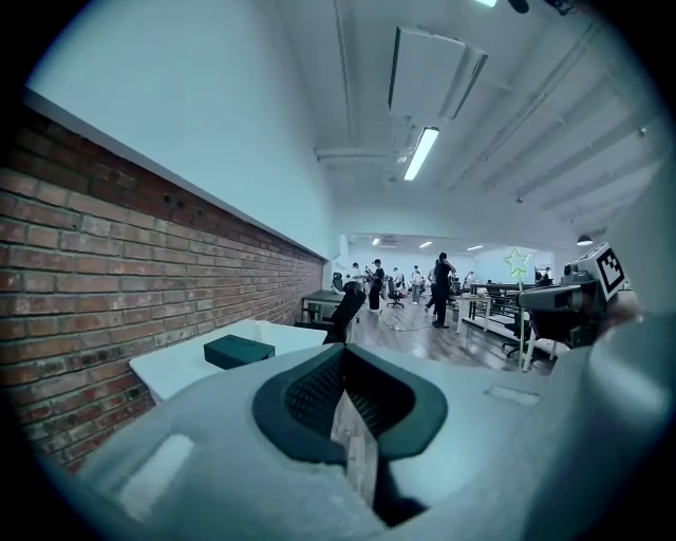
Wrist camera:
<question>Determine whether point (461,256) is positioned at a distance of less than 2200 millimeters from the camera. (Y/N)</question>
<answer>N</answer>
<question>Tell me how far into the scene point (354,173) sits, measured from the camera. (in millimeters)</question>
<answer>about 2853 millimeters</answer>
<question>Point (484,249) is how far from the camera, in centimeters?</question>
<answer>about 435.1 centimeters</answer>
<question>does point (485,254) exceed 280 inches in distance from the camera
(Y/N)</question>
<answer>N</answer>
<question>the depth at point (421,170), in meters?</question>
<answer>about 2.847 meters</answer>
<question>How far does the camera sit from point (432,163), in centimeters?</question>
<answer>about 255.9 centimeters</answer>
